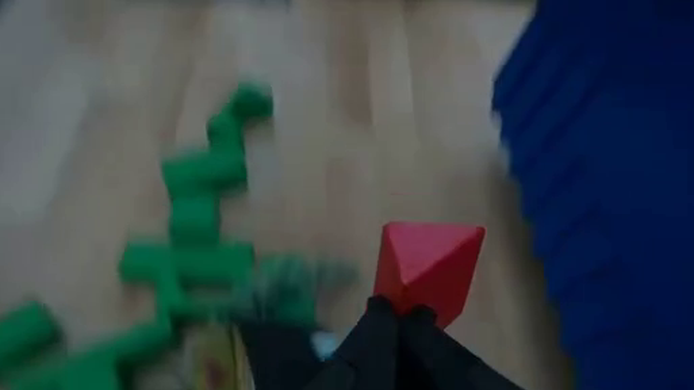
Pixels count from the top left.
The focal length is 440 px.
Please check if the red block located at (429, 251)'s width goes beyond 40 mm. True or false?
false
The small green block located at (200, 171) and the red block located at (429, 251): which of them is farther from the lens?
the small green block
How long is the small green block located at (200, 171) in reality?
about 61 mm
